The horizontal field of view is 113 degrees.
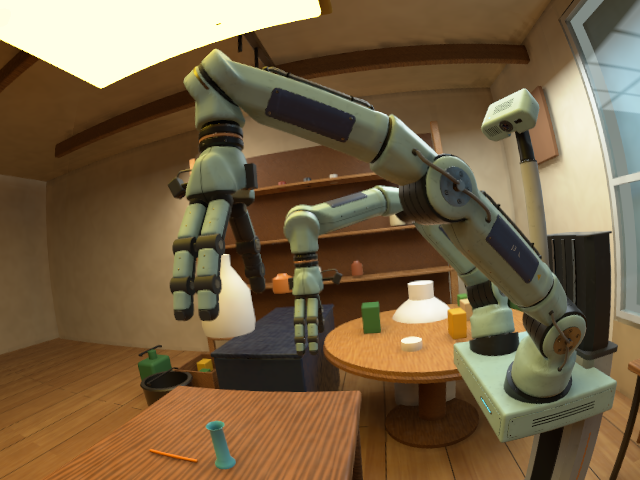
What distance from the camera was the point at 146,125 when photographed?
3.848 meters

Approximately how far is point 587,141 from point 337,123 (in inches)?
105.86

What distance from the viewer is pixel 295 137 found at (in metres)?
4.111

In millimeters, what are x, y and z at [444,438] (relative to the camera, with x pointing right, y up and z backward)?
(809, -1290, -1735)

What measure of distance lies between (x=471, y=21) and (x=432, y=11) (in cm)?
43.4

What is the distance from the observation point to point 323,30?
246.1 centimetres

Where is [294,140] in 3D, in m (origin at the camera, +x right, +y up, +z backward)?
(-0.334, 1.302, -4.113)

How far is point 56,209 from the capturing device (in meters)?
4.925

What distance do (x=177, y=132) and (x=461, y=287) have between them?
4496 mm

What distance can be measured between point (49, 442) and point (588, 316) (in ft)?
11.099

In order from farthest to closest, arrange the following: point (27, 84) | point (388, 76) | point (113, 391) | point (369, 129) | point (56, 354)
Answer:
1. point (56, 354)
2. point (388, 76)
3. point (113, 391)
4. point (27, 84)
5. point (369, 129)

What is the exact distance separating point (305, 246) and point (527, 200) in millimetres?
607

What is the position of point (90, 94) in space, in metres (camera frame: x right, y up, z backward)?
(-2.490, 1.579, -2.667)

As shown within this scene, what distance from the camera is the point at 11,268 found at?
4.107m

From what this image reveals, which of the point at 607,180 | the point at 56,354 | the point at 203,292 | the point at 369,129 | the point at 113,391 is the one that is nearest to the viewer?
the point at 203,292

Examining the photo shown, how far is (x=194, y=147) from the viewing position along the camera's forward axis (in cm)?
436.1

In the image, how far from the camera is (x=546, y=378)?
20.22 inches

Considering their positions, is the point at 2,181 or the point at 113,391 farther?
the point at 2,181

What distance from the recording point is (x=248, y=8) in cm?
152.1

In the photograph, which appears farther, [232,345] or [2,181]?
[2,181]

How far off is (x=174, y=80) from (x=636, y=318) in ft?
15.040

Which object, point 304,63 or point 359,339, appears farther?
point 304,63

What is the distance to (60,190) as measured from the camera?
490.4 centimetres
